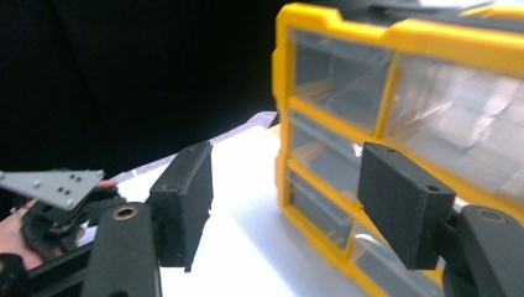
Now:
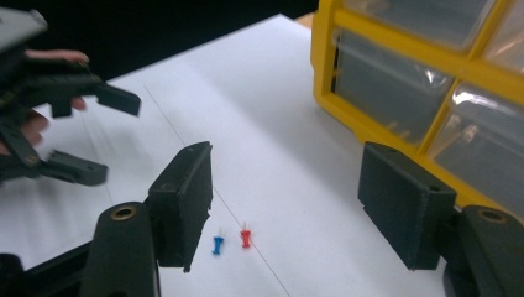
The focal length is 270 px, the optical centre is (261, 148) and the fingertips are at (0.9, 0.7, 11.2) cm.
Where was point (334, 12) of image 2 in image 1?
[286, 160]
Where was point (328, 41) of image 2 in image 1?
[284, 176]
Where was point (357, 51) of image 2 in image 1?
[302, 187]
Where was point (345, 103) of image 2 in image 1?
[299, 213]
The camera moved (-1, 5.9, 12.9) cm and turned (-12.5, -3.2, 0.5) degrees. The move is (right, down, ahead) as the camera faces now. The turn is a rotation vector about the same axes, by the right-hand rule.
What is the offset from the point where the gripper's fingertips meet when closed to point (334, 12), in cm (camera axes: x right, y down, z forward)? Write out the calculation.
In image 1: (286, 160)
Lens distortion: small
With the camera's turn undone = (286, 160) rotated by (12.5, 3.2, -0.5) degrees = (302, 100)
Shift in y = 100 - 12 = 88 px
Pixels from centre = 100 - 148 = -48 px
Depth = (focal length · move down - pixels from centre · move ahead) / shift = (270 · 5.9 - (-48) · 12.9) / 88 = (1593 - (-619.2)) / 88 = 2212.2 / 88 = 25.1 cm
Right of the camera = (x - centre x) · depth / focal length = (334 - 261) · 25.1 / 270 = 6.8 cm
Down from the camera = (y - centre y) · depth / focal length = (12 - 148) · 25.1 / 270 = -12.6 cm
From the fingertips = (right, down, depth) - fingertips = (6.8, -12.6, 25.1) - (0.9, 0.7, 11.2) = (5.9, -13.3, 13.9) cm
Between the fingers? no
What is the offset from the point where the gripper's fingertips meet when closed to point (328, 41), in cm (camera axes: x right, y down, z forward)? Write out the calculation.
In image 1: (284, 176)
Lens distortion: small
With the camera's turn undone = (284, 176) rotated by (12.5, 3.2, -0.5) degrees = (299, 117)
Shift in y = 117 - 41 = 76 px
Pixels from centre = 117 - 148 = -31 px
Depth = (focal length · move down - pixels from centre · move ahead) / shift = (270 · 5.9 - (-31) · 12.9) / 76 = (1593 - (-399.9)) / 76 = 1992.9 / 76 = 26.2 cm
Right of the camera = (x - centre x) · depth / focal length = (328 - 261) · 26.2 / 270 = 6.5 cm
Down from the camera = (y - centre y) · depth / focal length = (41 - 148) · 26.2 / 270 = -10.4 cm
From the fingertips = (right, down, depth) - fingertips = (6.5, -10.4, 26.2) - (0.9, 0.7, 11.2) = (5.6, -11.1, 15.0) cm
Between the fingers? no
